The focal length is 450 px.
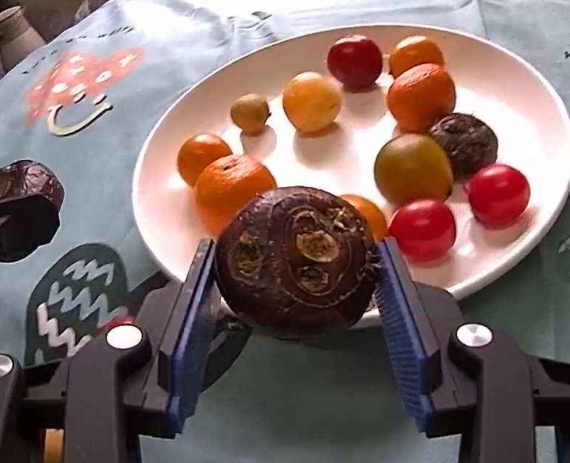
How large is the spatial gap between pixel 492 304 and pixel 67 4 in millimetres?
1525

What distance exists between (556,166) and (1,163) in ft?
1.408

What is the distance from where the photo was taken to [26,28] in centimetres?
87.2

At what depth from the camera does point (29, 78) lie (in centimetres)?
46.6

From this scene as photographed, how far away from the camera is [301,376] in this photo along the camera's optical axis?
0.633 ft

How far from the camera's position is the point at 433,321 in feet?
0.297

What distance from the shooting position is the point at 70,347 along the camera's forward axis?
225mm

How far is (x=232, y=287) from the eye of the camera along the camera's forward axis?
111mm

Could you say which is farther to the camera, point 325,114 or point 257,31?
point 257,31

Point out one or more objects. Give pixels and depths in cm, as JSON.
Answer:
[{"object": "white jug", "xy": [9, 39], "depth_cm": 84.9}]

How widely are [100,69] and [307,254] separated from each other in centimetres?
40.4

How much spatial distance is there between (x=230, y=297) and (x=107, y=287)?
0.162 meters

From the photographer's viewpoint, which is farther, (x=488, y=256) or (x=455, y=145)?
(x=455, y=145)

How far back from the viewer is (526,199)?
0.188m

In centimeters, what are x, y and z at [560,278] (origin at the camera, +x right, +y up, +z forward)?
(12.2, -2.7, 17.6)

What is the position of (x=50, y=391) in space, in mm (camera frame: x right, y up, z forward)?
(-44, -32, 74)

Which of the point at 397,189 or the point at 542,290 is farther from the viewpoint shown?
the point at 397,189

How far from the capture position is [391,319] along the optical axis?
0.331 feet
